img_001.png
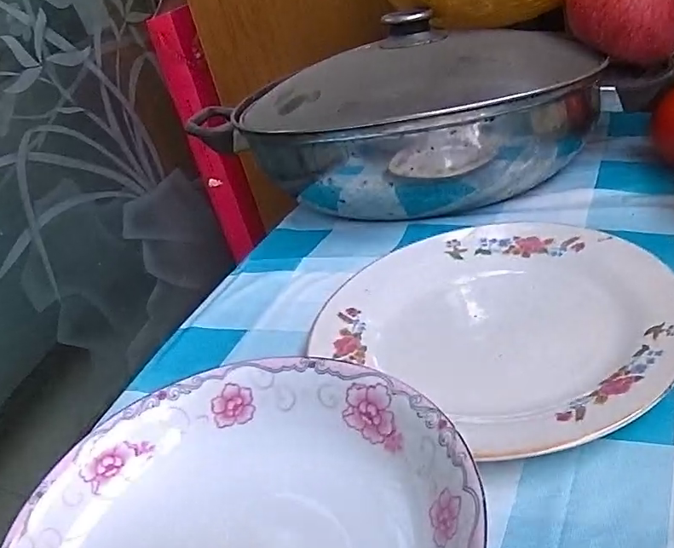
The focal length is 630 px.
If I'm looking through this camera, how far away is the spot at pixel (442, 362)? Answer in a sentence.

Seen from the camera, the spot at pixel (442, 362) lies at a depth of 27.8 cm.

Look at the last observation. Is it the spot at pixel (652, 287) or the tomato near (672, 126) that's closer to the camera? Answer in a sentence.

From the camera's viewpoint, the closer of the spot at pixel (652, 287) and the tomato near (672, 126) is the spot at pixel (652, 287).

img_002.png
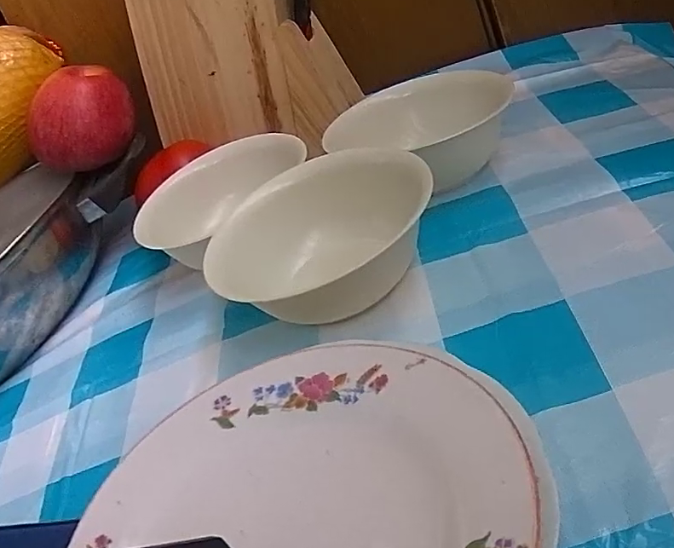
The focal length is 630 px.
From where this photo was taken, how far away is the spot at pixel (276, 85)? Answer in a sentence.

Relative to the camera, the spot at pixel (276, 85) sits at a depth of 44.9 cm.

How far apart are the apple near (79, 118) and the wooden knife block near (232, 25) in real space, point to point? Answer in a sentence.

A straight line from the apple near (79, 118) to the wooden knife block near (232, 25) would be 12.0 cm long.

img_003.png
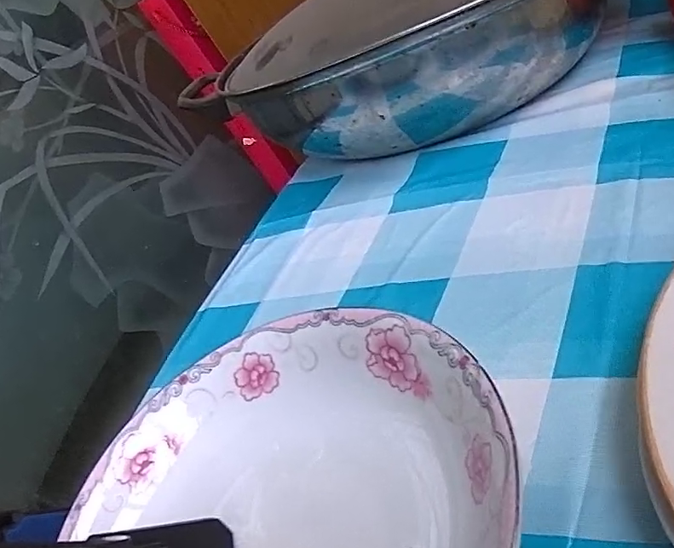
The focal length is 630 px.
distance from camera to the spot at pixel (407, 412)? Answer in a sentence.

The spot at pixel (407, 412) appears at a camera distance of 18.6 cm.

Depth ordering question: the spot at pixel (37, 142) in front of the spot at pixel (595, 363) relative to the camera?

nope

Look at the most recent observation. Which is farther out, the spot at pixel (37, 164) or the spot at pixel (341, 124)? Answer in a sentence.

Between the spot at pixel (341, 124) and the spot at pixel (37, 164), the one that lies farther from the camera is the spot at pixel (37, 164).

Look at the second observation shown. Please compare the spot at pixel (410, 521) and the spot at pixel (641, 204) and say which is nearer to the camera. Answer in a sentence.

Of the spot at pixel (410, 521) and the spot at pixel (641, 204), the one in front from the camera's view is the spot at pixel (410, 521).

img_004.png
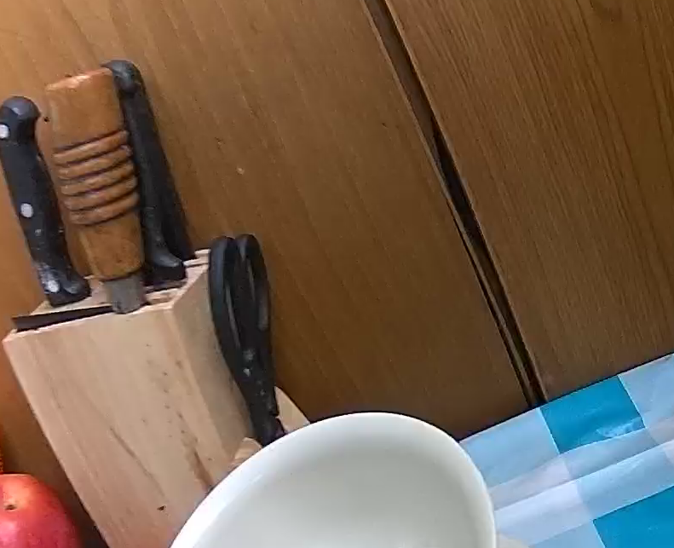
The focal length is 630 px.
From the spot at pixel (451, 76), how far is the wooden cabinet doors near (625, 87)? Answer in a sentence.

The distance of the spot at pixel (451, 76) from the wooden cabinet doors near (625, 87) is about 9.7 cm.

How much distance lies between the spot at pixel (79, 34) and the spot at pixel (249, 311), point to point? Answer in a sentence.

The distance of the spot at pixel (79, 34) from the spot at pixel (249, 311) is about 18.9 cm.

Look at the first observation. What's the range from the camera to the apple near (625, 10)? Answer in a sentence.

In camera coordinates, the apple near (625, 10) has a depth of 35.8 cm.

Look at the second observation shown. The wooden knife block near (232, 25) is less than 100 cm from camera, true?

yep

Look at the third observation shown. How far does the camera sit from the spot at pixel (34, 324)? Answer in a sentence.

The scene depth at the spot at pixel (34, 324) is 67.6 cm.

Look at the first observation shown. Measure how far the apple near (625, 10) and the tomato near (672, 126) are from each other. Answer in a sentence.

Measured point to point, the apple near (625, 10) and the tomato near (672, 126) are 8.7 cm apart.

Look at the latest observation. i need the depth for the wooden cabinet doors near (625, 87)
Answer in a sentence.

Looking through the camera, the wooden cabinet doors near (625, 87) are about 32.1 cm away.

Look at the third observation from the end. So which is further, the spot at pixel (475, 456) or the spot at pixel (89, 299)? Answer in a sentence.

Measured from the camera, the farther of the spot at pixel (475, 456) and the spot at pixel (89, 299) is the spot at pixel (89, 299).

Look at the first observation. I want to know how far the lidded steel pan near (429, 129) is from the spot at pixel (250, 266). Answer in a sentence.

The straight-line distance between the lidded steel pan near (429, 129) and the spot at pixel (250, 266) is 15.0 cm.

